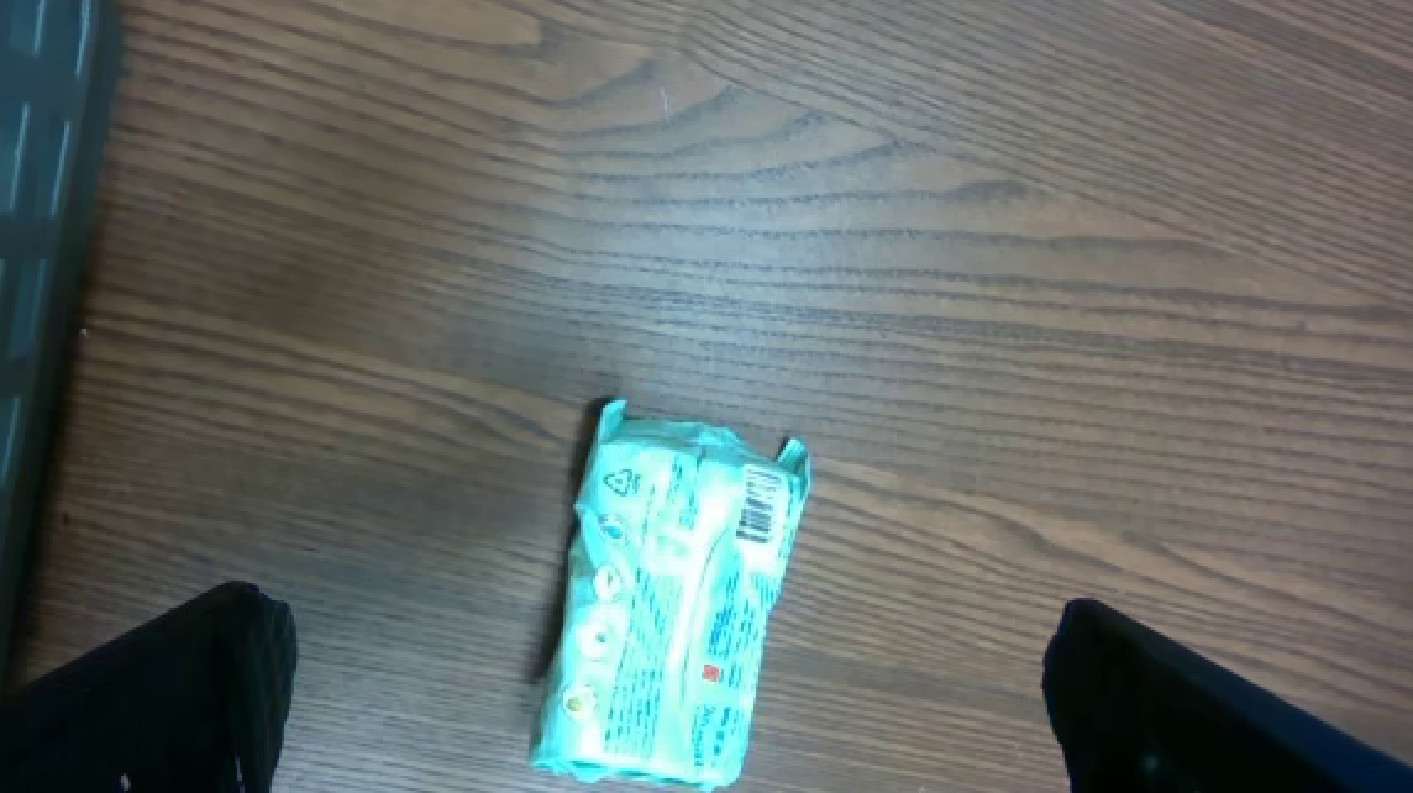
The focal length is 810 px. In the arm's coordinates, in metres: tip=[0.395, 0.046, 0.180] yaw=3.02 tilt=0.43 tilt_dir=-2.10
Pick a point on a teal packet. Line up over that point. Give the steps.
Teal packet: pixel (690, 505)
Where the gripper would land: (564, 415)
Offset right in the image ~ 0.041 m
Offset up in the image ~ -0.028 m
Image right, in the arm's axes = (cos(yaw), sin(yaw)) = (cos(3.02), sin(3.02)) = (-0.993, 0.121)
Image up, in the arm's axes = (-sin(yaw), cos(yaw)) = (-0.121, -0.993)
Move = offset right * image right + offset up * image up = 0.041 * (-0.993, 0.121) + (-0.028) * (-0.121, -0.993) = (-0.037, 0.033) m
Target = tip + move = (0.395, 0.046) + (-0.037, 0.033) = (0.358, 0.079) m
Distance to move = sqrt((-0.037)**2 + 0.033**2) = 0.050 m
Lined up to begin with (within 0.02 m)? 0.050 >= 0.02, so no
